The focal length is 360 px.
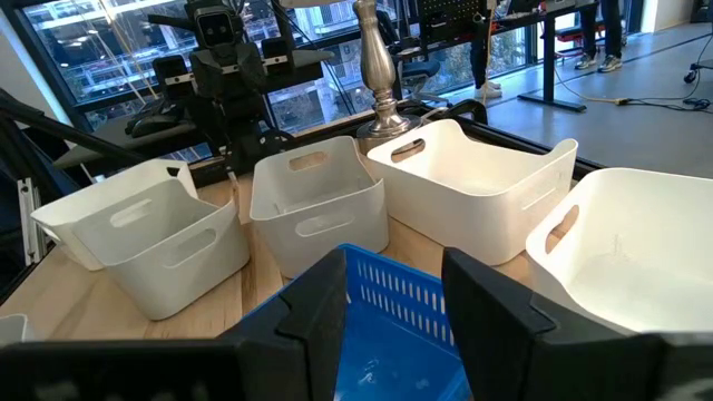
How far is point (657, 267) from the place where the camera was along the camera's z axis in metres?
0.283

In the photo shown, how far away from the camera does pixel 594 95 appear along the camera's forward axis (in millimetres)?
3145

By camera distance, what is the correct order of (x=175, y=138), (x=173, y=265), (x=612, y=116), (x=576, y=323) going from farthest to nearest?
(x=612, y=116)
(x=175, y=138)
(x=173, y=265)
(x=576, y=323)

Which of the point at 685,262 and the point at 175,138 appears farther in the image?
the point at 175,138

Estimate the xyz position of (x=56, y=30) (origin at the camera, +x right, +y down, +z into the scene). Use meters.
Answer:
(-2.632, -1.462, 3.056)

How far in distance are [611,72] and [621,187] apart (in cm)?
417.0

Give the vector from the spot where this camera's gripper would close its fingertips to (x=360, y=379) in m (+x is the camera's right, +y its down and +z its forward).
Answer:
(-0.013, 0.113, 0.155)

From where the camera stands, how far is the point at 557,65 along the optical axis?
151.58 inches

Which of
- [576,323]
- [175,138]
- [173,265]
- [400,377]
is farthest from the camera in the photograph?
[175,138]

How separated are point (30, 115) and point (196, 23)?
1.119 ft

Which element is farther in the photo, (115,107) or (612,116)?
(115,107)

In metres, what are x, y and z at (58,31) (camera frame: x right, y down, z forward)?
(-2.620, -1.456, 3.063)

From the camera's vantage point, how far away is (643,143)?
2.305 m

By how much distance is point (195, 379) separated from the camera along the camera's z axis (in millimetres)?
35

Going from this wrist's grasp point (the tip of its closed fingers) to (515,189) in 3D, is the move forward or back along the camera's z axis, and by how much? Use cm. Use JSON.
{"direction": "forward", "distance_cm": 18.5}

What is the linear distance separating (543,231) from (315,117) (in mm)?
3403

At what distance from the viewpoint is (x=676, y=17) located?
160.59 inches

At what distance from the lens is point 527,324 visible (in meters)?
0.062

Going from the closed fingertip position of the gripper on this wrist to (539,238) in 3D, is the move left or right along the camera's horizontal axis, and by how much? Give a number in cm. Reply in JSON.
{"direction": "right", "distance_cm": 10.7}

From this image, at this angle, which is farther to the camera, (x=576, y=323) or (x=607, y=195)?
(x=607, y=195)

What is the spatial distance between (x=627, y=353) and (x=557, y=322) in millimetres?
22

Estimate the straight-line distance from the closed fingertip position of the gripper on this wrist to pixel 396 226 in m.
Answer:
0.321

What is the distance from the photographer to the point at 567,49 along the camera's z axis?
379.5 cm

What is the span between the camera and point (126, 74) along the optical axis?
10.834ft

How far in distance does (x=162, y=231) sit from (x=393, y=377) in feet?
1.345

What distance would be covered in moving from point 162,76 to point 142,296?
0.346 m

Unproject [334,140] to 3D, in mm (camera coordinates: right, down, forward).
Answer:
(-41, -86, 512)
